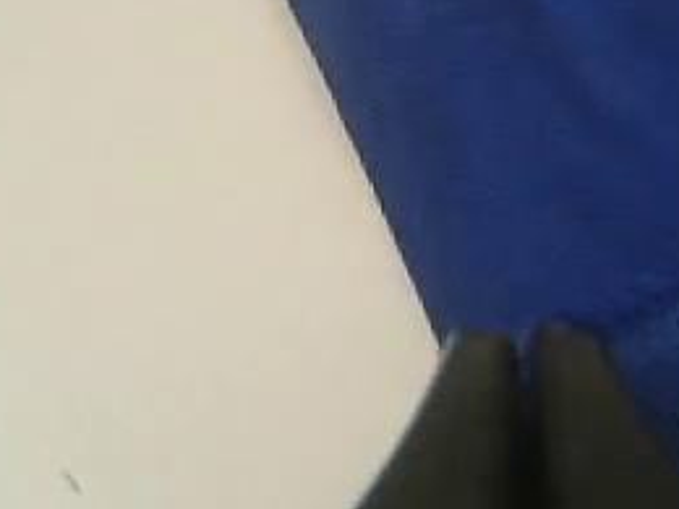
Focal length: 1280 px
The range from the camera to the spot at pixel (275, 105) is 34.0 centimetres.
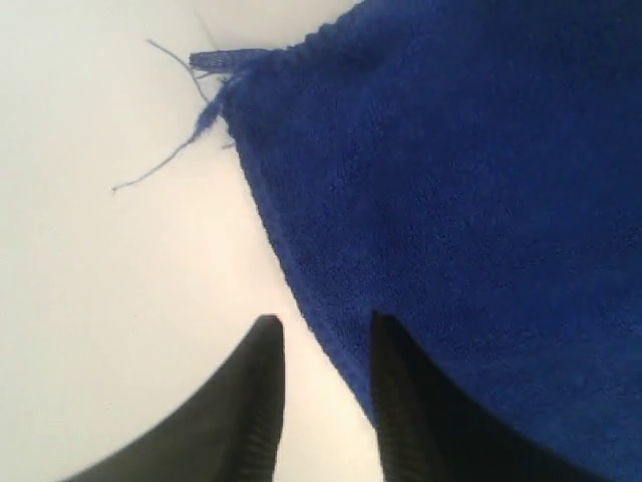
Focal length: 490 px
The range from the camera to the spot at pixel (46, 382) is 18.0 centimetres.
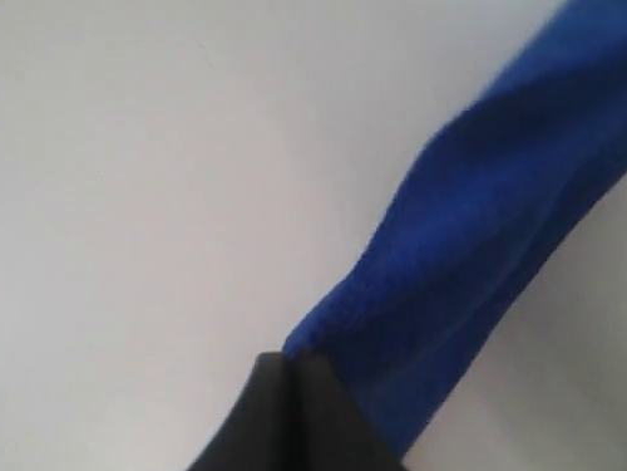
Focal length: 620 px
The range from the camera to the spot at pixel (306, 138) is 45.5 centimetres.
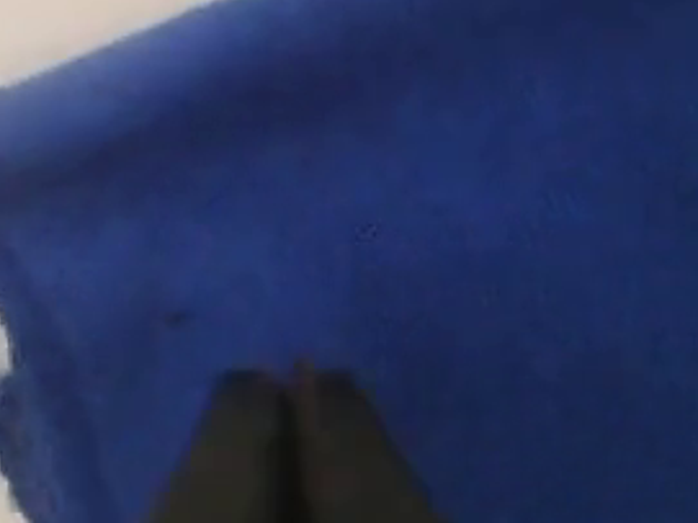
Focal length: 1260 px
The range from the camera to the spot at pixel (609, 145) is 16.3 centimetres.
